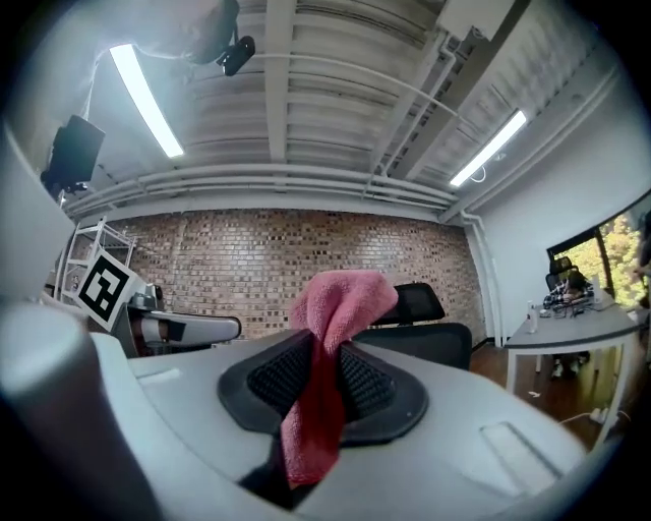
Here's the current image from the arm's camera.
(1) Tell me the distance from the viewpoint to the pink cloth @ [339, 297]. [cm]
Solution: About 11.1 cm.
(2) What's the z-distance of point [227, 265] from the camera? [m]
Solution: About 1.513 m.
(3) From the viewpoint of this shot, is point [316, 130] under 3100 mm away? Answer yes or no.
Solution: Yes.
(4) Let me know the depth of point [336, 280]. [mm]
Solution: About 115 mm.
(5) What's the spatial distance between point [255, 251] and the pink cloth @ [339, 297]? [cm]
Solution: About 171.8 cm.
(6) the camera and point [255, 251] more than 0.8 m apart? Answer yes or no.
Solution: Yes.
